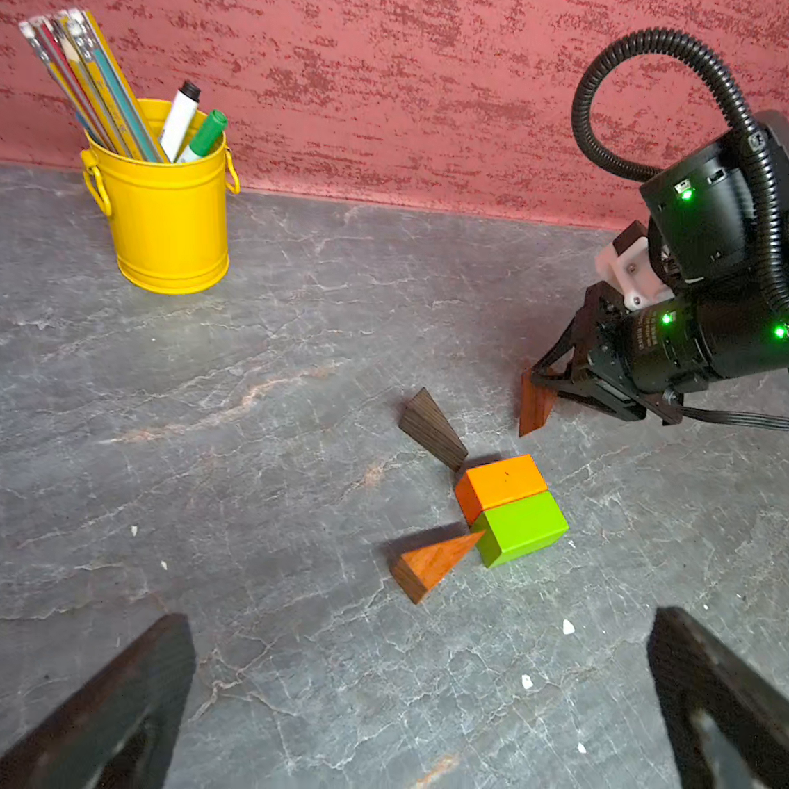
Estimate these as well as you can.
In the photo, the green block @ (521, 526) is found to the right of the gripper.
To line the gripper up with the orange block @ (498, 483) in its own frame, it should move 5.7 cm to the right and 14.0 cm down.
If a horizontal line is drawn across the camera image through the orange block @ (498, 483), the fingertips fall below it.
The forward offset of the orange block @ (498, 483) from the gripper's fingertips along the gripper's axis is 21.2 cm.
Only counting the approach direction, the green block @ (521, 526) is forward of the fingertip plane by 18.5 cm.
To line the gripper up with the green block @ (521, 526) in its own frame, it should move 7.0 cm to the right and 15.4 cm down.
